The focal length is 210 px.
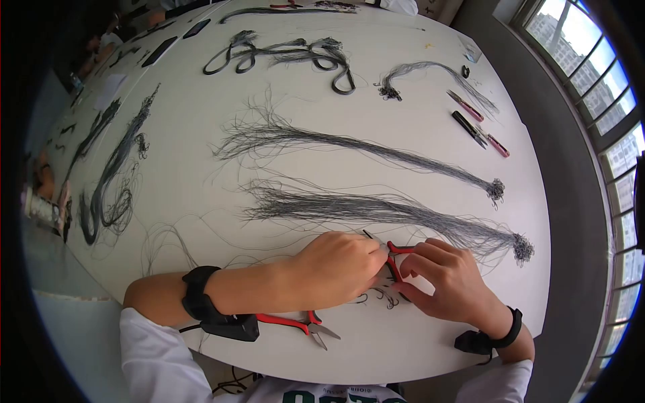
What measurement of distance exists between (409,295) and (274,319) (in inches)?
6.13

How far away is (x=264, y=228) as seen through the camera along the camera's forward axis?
24.7cm

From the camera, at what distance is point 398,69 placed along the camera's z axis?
361 millimetres

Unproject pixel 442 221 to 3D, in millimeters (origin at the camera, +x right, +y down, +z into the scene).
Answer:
(156, 27, 275)

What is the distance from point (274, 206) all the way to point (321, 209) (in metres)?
0.060

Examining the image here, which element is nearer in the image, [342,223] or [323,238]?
[323,238]

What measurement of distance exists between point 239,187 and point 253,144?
0.069 meters

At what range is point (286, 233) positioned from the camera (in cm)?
24.9

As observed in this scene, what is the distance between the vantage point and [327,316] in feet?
0.738

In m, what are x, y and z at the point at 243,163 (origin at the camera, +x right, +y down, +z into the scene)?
(-0.131, -0.057, 0.268)

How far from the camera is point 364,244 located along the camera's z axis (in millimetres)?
188

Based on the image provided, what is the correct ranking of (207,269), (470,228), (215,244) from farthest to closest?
(470,228), (215,244), (207,269)

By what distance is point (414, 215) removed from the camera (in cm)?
27.1

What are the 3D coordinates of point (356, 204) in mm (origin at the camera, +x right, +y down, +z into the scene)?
(26, 1, 267)

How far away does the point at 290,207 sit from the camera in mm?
256

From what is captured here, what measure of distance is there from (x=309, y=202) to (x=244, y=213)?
3.41 inches

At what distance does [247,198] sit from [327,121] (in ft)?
0.539

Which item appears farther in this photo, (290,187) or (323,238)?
(290,187)

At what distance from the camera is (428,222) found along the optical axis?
0.890 ft

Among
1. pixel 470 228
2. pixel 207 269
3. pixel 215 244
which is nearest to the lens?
pixel 207 269

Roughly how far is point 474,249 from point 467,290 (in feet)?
0.457

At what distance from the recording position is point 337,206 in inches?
10.36

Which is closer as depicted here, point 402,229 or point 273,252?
point 273,252
